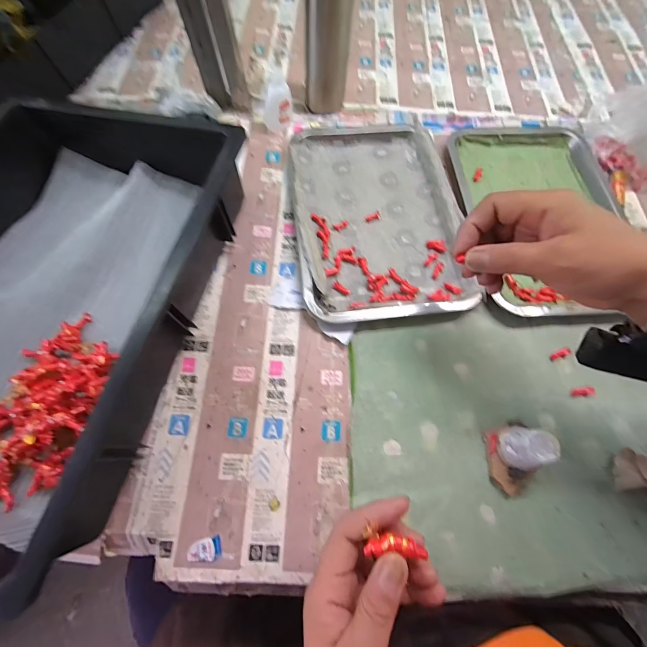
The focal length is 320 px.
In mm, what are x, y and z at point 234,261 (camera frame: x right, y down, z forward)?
(-111, -78, 396)

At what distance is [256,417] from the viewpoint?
1.069 ft

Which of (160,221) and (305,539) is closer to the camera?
(305,539)

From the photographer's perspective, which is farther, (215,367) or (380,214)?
(380,214)

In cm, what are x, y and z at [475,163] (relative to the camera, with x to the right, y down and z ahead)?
(22.2, -23.5, 46.3)

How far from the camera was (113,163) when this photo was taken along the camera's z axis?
1.409 feet

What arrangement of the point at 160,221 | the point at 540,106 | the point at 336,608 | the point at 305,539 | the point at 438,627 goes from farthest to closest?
the point at 540,106
the point at 160,221
the point at 438,627
the point at 305,539
the point at 336,608

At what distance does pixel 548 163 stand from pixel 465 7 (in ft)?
1.420

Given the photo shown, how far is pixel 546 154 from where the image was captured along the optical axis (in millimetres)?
472

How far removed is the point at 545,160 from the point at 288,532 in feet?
1.937

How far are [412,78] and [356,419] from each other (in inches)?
22.81

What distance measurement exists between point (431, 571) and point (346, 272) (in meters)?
0.296

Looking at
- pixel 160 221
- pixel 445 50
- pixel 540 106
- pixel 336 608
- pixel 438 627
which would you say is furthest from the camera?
pixel 445 50

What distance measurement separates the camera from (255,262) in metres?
0.398

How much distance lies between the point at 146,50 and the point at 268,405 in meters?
0.683

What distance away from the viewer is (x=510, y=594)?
278mm

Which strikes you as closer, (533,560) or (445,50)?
(533,560)

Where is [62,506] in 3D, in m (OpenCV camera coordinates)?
(-0.181, 0.127, 0.219)

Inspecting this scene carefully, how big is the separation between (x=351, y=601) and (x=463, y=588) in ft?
0.436

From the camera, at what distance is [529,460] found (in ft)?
0.929

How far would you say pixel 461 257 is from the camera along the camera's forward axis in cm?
26.8

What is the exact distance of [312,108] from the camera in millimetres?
507

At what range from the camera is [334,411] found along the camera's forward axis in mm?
332
